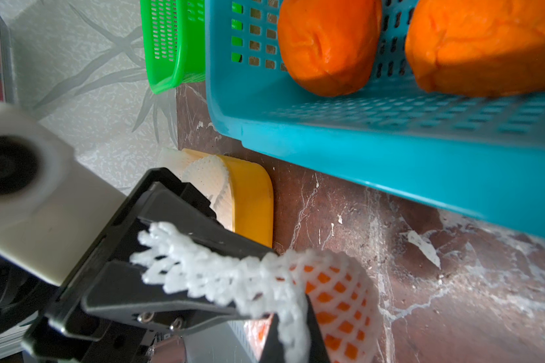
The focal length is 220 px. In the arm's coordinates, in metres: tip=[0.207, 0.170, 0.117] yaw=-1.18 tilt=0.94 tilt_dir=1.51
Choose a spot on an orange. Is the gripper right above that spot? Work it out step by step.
Orange: pixel (338, 301)
Spot straight below the gripper: (410, 239)
Offset right in the picture ≈ 0.012 m, after correcting for the viewing angle (in raw pixels, the point is left of the landing spot)
Offset up in the picture ≈ 0.000 m
Picture right, in the arm's axes = (cos(yaw), sin(yaw)) = (cos(-1.18), sin(-1.18)) = (0.381, -0.925)
Picture up, in the arm's axes = (-sin(yaw), cos(yaw)) = (0.925, 0.381)
Move = offset right · picture right + offset up · picture up = 0.012 · (0.381, -0.925) + 0.000 · (0.925, 0.381) = (0.005, -0.011) m
Goal = tip + move = (0.207, 0.170) + (0.005, -0.011) = (0.212, 0.159) m
Distance to move = √(0.005² + (-0.011)²) = 0.012 m
Lined up (within 0.02 m)? 0.012 < 0.02, so yes
